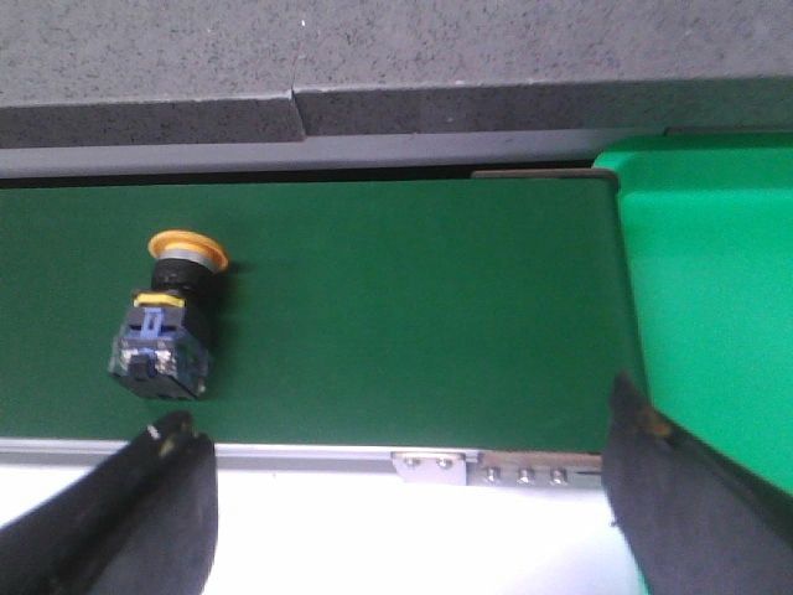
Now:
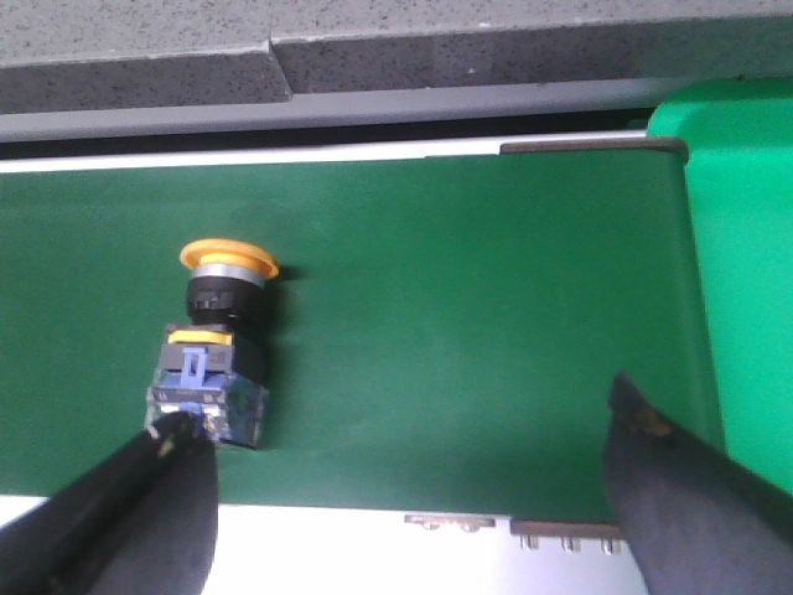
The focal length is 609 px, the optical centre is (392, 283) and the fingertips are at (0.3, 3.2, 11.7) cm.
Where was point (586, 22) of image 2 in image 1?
[537, 82]
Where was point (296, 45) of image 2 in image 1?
[313, 94]
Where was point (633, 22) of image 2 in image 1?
[573, 83]
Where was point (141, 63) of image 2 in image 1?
[188, 105]
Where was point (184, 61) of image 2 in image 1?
[222, 104]
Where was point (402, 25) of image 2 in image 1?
[396, 81]
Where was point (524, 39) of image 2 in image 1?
[490, 94]
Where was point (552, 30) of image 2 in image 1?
[511, 87]
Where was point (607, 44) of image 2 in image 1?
[555, 99]
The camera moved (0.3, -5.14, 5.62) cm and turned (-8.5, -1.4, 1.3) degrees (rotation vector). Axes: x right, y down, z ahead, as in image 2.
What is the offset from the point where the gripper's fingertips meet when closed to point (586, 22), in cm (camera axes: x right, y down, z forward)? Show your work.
Same point in image 1: (537, 82)
Lens distortion: small
Without the rotation = (537, 82) rotated by (8.5, 1.4, -1.3) degrees = (557, -30)
Disparity in y = -30 − 22 = -52 px
Pixels from centre = -30 − 283 = -313 px
Depth = (focal length × move down − pixels from centre × move ahead) / disparity = (609 × (-5.14) − (-313) × 5.62) / (-52) = (-3130.26 − (-1759.06)) / (-52) = -1371.2 / (-52) = 26.4 cm
Right of the camera ≈ 8.3 cm
Down from the camera ≈ -11.1 cm
From the fingertips = (right, down, depth) − fingertips = (8.3, -11.1, 26.4) − (0.3, 3.2, 11.7) = (8.0, -14.3, 14.7) cm
Is that point where the fingertips would close? no
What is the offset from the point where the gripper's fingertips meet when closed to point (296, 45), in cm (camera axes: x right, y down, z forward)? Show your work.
Same point in image 1: (313, 94)
Lens distortion: small
Without the rotation = (313, 94) rotated by (8.5, 1.4, -1.3) degrees = (318, -8)
Disparity in y = -8 − 45 = -53 px
Pixels from centre = -8 − 283 = -291 px
Depth = (focal length × move down − pixels from centre × move ahead) / disparity = (609 × (-5.14) − (-291) × 5.62) / (-53) = (-3130.26 − (-1635.42)) / (-53) = -1494.84 / (-53) = 28.2 cm
Right of the camera = (x − centre x) × depth / focal length = (296 − 392) × 28.2 / 609 = -4.4 cm
Down from the camera = (y − centre y) × depth / focal length = (45 − 283) × 28.2 / 609 = -11.0 cm
From the fingertips = (right, down, depth) − fingertips = (-4.4, -11.0, 28.2) − (0.3, 3.2, 11.7) = (-4.7, -14.2, 16.5) cm
Is that point where the fingertips would close? no
